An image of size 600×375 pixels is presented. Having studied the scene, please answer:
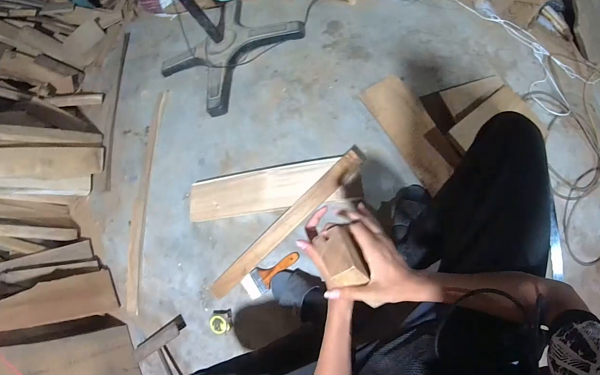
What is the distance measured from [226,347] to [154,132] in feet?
2.72

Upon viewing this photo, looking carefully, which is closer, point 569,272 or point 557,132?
point 569,272

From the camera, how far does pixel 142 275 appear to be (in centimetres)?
91.9

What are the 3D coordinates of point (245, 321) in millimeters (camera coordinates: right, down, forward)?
(-162, 389, 795)

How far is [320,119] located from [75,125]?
1109mm

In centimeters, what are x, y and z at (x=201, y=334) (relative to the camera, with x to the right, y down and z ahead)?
(-31.5, 45.6, 81.4)

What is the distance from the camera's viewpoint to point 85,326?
0.79 meters

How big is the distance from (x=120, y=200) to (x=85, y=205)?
0.902 feet

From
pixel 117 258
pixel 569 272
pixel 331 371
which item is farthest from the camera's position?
pixel 117 258

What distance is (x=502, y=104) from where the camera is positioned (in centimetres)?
69.1

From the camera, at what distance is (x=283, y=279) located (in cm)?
77.7

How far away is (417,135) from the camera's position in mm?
777

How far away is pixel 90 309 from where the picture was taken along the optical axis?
813 mm

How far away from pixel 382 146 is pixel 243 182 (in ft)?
1.38

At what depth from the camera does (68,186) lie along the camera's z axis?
965 mm

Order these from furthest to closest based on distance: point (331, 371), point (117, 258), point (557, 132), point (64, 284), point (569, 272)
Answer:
point (117, 258) > point (64, 284) > point (557, 132) > point (569, 272) > point (331, 371)

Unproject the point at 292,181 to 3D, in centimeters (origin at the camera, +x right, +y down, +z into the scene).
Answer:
(-2.1, -1.6, 84.7)

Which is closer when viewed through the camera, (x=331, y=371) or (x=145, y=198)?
(x=331, y=371)

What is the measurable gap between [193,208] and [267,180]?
0.829 feet

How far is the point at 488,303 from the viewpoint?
0.30 m

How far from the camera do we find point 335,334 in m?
0.41

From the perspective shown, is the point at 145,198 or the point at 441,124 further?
the point at 145,198

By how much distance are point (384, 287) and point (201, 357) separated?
72.4 centimetres
